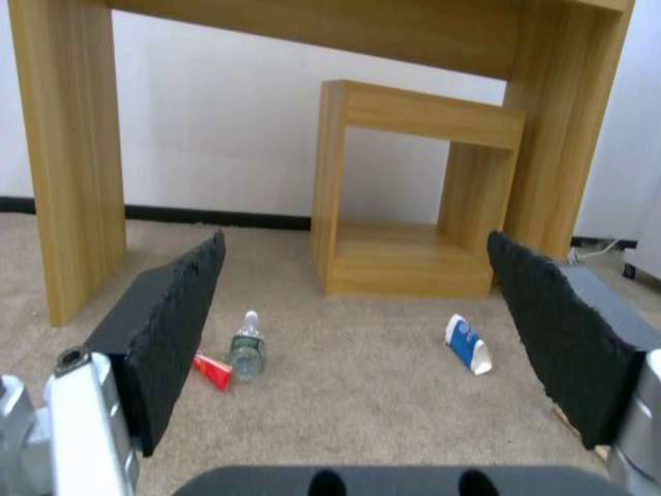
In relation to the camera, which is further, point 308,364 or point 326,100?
point 326,100

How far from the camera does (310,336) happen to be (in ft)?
2.74

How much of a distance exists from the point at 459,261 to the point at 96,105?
1139 mm

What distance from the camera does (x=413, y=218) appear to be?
5.034ft

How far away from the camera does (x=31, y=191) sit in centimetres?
121.5

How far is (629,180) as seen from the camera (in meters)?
1.73

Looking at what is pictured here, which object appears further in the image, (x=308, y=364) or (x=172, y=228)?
(x=172, y=228)

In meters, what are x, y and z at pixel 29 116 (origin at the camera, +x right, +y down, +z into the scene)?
(-0.585, -0.191, 0.637)

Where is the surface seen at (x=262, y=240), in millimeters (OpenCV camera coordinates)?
(-267, -20, 1295)

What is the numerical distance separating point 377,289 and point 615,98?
1.51 metres

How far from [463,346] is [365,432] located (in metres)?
0.34

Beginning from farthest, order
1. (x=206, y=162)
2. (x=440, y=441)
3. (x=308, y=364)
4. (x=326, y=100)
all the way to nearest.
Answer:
(x=206, y=162) > (x=326, y=100) > (x=308, y=364) > (x=440, y=441)

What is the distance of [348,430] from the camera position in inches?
24.27

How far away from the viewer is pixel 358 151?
1422 mm

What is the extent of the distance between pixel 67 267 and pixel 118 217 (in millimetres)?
288

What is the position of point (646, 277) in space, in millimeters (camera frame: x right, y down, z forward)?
(1457, 106, 1508)

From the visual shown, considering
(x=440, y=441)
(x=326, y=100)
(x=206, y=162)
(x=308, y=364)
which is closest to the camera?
(x=440, y=441)

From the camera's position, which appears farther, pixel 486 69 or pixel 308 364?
pixel 486 69

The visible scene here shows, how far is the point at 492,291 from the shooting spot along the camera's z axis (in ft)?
3.87

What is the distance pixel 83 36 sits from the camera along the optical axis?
0.78m

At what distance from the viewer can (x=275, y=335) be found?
0.82 meters

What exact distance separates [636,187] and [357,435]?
6.585 feet

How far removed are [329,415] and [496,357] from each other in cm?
48.7
